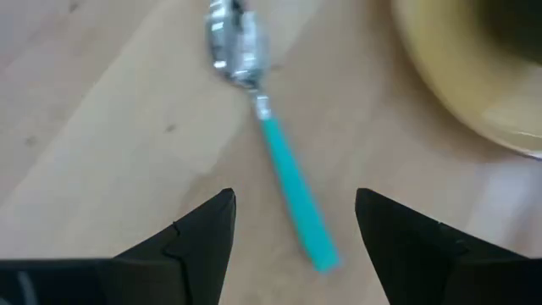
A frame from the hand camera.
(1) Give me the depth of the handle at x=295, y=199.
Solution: 19.9 cm.
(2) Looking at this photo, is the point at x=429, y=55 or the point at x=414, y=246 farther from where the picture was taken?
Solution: The point at x=429, y=55, it's more distant.
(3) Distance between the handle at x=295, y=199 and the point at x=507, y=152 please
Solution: About 20.5 cm, straight-line.
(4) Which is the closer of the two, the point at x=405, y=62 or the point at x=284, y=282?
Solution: The point at x=284, y=282, it seems.
